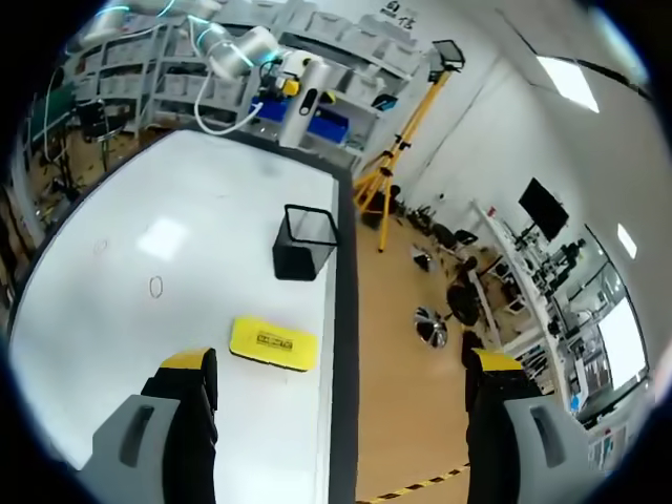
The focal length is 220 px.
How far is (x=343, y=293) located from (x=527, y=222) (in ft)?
13.601

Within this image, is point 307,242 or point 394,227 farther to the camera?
point 394,227

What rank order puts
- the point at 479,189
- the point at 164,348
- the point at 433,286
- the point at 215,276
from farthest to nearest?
the point at 479,189 > the point at 433,286 > the point at 215,276 > the point at 164,348

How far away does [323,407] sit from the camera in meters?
0.244

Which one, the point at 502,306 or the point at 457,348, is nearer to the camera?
the point at 457,348

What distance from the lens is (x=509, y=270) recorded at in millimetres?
2855

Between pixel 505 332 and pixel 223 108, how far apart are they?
12.921 ft

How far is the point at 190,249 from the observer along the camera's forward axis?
0.982ft

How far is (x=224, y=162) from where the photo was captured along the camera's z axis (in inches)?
19.05

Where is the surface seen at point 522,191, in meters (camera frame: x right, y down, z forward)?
(2.804, -1.013, 2.473)

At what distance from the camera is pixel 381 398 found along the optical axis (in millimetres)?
1046

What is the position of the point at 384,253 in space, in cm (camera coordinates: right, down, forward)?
(38.3, -3.0, 194.1)

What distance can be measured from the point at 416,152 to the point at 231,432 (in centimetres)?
272.6

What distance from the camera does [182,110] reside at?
1428mm

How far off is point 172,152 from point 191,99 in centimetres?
181.5

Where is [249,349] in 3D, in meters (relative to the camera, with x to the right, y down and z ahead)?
(-0.111, 0.110, 0.233)

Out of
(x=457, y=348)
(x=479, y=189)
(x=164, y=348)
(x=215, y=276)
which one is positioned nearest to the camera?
(x=164, y=348)

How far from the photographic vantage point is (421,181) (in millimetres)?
2535

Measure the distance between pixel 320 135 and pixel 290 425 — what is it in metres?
1.958

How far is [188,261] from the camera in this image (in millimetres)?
285

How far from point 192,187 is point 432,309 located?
1.805 meters

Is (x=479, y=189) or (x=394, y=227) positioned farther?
(x=479, y=189)

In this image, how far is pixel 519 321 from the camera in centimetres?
247.0
